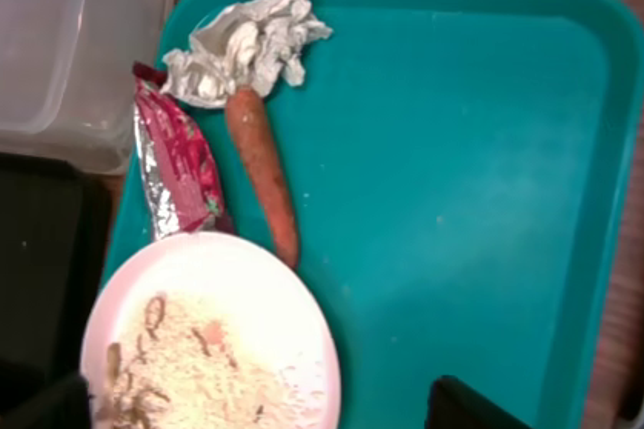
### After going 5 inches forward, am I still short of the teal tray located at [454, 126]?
Yes.

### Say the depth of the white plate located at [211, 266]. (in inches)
13.2 inches.

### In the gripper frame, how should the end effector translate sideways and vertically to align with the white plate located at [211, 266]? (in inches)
Left by 1.3 inches / down by 3.8 inches.

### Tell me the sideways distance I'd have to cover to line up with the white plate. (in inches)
Left by 1.3 inches.

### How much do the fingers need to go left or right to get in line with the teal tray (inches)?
Right by 4.6 inches.

